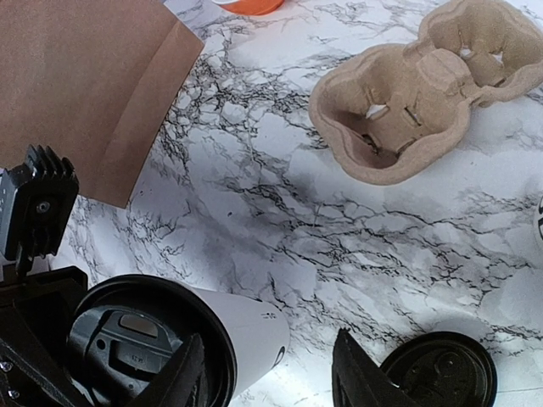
jaws-to-round black plastic lid at pixel (444, 369) translation (millimetres; count right and up and forward as positive) = [+124, -86, +25]
